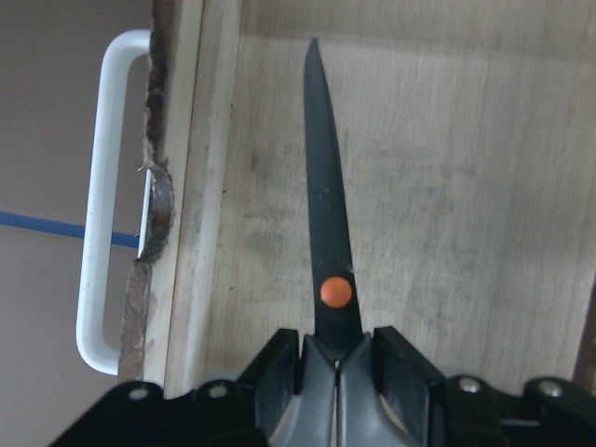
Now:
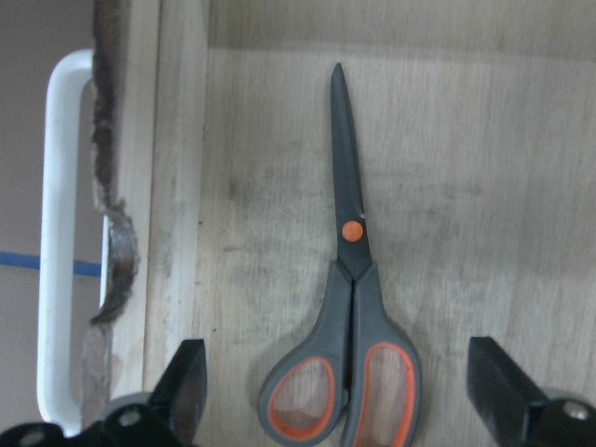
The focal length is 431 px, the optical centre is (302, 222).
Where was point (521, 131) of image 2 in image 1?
[513, 121]
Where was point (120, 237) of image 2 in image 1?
[160, 192]
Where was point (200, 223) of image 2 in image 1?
[224, 191]
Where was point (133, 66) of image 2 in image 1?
[181, 44]
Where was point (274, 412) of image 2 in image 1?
hidden
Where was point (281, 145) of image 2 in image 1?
[299, 125]
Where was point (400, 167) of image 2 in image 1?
[404, 148]
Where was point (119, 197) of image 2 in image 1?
[164, 156]
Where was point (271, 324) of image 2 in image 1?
[283, 284]
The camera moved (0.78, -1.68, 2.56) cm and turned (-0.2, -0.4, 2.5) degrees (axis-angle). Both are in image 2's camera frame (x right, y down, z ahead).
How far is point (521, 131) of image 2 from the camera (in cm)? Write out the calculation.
In image 1: (513, 121)
Lens distortion: small
With the camera's turn undone = (513, 121) rotated by (0.2, 0.4, -2.5) degrees = (512, 110)
Disparity in y = 110 - 131 = -21 px
Pixels from centre = 110 - 222 = -112 px
Depth = (focal length * move down - pixels from centre * move ahead) / disparity = (431 * (-1.68) - (-112) * 2.56) / (-21) = (-724.08 - (-286.72)) / (-21) = -437.36 / (-21) = 20.8 cm
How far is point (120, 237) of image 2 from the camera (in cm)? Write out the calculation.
In image 1: (160, 192)
Lens distortion: small
With the camera's turn undone = (160, 192) rotated by (0.2, 0.4, -2.5) degrees = (162, 197)
Disparity in x = 162 - 120 = 42 px
Pixels from centre = 162 - 302 = -140 px
Depth = (focal length * move right - pixels from centre * move ahead) / disparity = (431 * 0.78 - (-140) * 2.56) / 42 = (336.18 - (-358.4)) / 42 = 694.58 / 42 = 16.5 cm
